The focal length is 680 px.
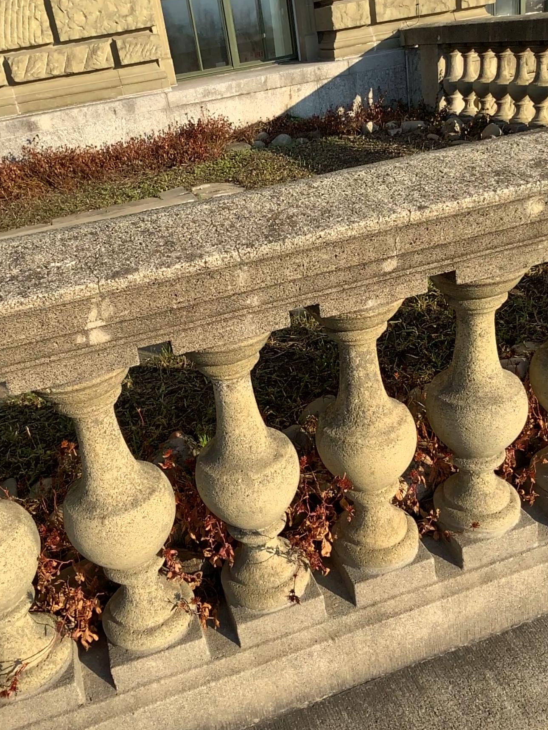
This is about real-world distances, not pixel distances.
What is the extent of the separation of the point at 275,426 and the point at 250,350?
869 mm

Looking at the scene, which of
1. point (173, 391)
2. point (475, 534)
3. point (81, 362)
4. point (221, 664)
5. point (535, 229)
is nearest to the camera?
point (81, 362)

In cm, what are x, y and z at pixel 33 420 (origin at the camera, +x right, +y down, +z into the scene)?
(-78, 18, 219)

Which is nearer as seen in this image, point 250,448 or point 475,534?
point 250,448

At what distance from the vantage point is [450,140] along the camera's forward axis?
4.21ft

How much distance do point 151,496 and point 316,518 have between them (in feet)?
1.26

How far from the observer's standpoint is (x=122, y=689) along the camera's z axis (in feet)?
4.44

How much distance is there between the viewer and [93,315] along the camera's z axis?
0.95m

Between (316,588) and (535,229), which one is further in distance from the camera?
(316,588)

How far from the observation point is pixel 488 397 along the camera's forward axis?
4.51 ft

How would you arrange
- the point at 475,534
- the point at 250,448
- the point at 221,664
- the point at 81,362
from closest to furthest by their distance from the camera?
the point at 81,362 < the point at 250,448 < the point at 221,664 < the point at 475,534

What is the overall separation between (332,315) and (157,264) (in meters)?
0.36

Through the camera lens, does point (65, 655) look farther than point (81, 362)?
Yes

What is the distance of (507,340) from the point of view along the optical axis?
2.21m

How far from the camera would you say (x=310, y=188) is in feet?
3.67

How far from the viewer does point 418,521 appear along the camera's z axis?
5.24ft

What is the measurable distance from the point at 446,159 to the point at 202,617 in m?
1.01

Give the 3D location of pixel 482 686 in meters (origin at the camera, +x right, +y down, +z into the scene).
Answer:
(0.44, 0.69, 1.47)

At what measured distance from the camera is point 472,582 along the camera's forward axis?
1.51m

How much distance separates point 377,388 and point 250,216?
0.45 metres

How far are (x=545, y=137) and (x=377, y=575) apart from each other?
94 centimetres

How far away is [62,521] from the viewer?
1294mm

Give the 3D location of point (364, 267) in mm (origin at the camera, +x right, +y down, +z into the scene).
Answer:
(145, -157, 1080)
